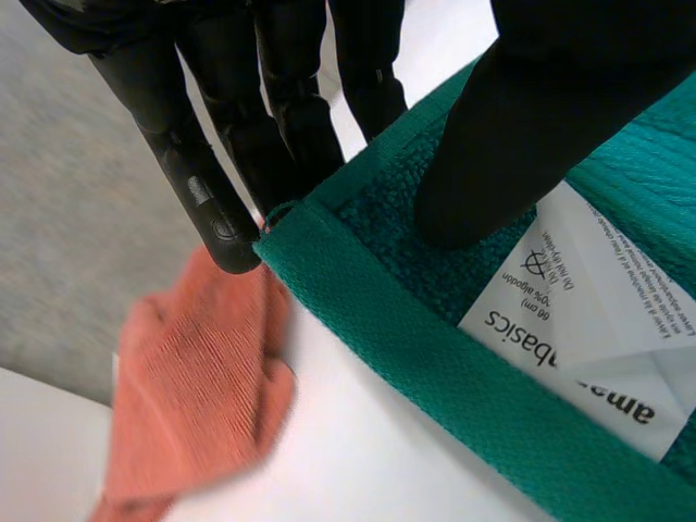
How far back from the lens is the spot at pixel 372,472?
A) 0.60 m B) 0.35 m C) 0.20 m D) 1.05 m
C

how far apart the spot at pixel 13,251 and the spot at pixel 372,472
A) 0.78 m B) 1.16 m C) 0.52 m
C

From this vantage point, how far off is the spot at pixel 70,451?
A) 0.19 m B) 0.12 m C) 0.46 m D) 0.30 m
C

Find the distance between the spot at pixel 197,331 and the camera.
A) 0.24 m B) 0.51 m
A

What's the distance from my viewpoint to the spot at pixel 24,496?
A) 0.39 m B) 0.78 m C) 0.19 m D) 1.58 m
A

The spot at pixel 13,251 — depth?
A) 0.87 m B) 0.50 m
B

